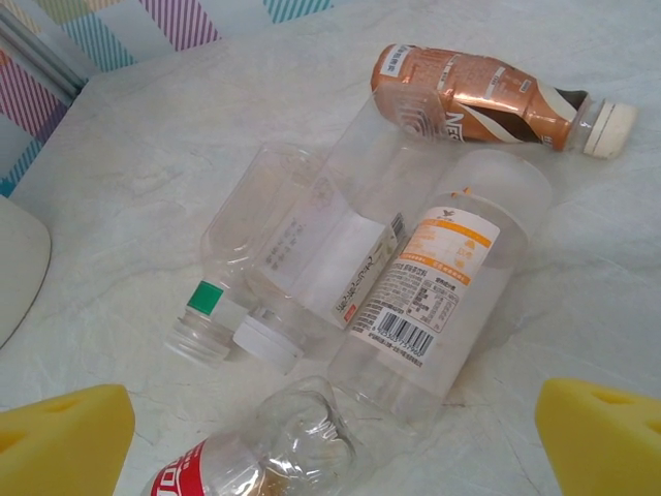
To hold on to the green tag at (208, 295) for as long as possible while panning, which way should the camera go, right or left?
left
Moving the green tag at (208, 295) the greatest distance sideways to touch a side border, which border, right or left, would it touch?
right
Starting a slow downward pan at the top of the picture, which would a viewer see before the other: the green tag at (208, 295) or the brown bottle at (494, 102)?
the brown bottle
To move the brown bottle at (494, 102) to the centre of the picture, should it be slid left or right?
left
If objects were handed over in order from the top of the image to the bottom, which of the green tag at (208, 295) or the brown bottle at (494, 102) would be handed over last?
the green tag
